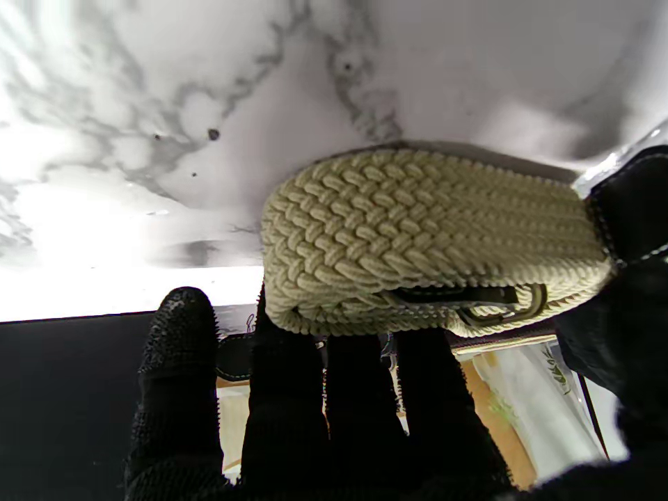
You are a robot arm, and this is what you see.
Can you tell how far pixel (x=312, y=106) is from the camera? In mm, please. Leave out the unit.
76
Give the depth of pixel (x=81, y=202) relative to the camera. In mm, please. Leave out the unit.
95
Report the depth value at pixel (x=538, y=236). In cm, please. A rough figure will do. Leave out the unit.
8
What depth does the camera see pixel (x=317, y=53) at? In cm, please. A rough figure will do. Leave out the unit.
6
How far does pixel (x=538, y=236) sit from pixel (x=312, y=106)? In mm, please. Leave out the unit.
55
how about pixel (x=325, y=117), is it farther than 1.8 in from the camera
yes
